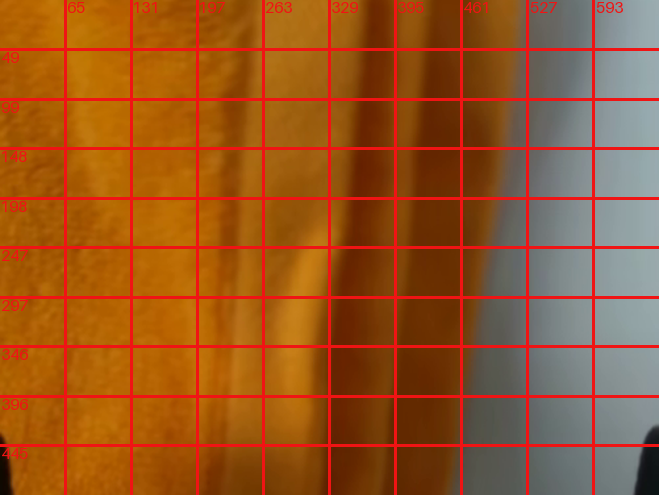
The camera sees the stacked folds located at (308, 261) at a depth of 12.7 centimetres.
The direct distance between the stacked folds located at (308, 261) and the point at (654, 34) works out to 6.8 centimetres.
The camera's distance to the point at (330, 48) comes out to 12.1 centimetres.
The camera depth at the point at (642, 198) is 14.0 centimetres.
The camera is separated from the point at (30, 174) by 14.5 centimetres.
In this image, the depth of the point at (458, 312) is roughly 14.3 centimetres.
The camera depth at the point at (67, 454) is 15.0 centimetres.
